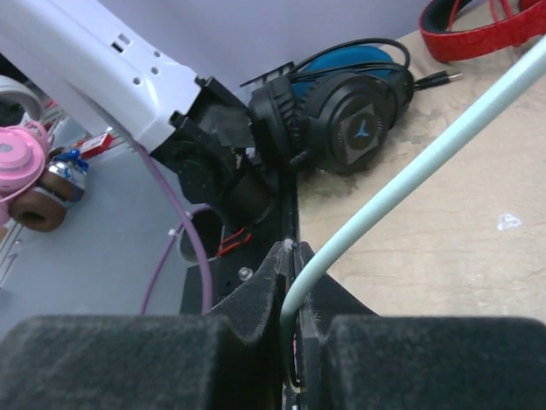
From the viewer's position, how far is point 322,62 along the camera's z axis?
0.480m

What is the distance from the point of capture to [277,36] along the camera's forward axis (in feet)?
1.903

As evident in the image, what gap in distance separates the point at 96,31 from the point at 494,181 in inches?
13.26

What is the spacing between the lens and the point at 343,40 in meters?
0.578

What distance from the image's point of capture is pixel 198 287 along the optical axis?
1.313 ft

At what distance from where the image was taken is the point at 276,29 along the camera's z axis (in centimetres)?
57.1

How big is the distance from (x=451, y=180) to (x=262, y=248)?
0.191 meters

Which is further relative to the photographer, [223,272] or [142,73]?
[223,272]

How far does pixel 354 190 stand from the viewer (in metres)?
0.388

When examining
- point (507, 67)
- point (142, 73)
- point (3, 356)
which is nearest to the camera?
point (3, 356)

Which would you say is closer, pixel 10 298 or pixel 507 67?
pixel 507 67

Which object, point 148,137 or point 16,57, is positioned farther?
point 16,57

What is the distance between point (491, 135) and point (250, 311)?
34.9 centimetres

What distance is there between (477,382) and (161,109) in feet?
0.993

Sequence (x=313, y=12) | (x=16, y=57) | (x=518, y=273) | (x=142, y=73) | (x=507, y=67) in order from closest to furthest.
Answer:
(x=518, y=273) < (x=142, y=73) < (x=507, y=67) < (x=313, y=12) < (x=16, y=57)

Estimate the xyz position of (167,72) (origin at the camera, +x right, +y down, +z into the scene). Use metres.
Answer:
(-0.084, -0.106, 0.311)

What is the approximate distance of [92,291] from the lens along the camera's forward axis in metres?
0.491

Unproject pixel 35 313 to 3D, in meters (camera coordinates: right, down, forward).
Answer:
(-0.319, 0.145, 0.523)

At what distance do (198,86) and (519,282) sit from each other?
292 millimetres

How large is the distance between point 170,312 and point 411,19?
1.685ft

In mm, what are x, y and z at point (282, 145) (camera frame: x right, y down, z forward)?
(10, -58, 378)

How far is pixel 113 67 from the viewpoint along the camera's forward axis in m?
0.286

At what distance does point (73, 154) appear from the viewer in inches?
27.03
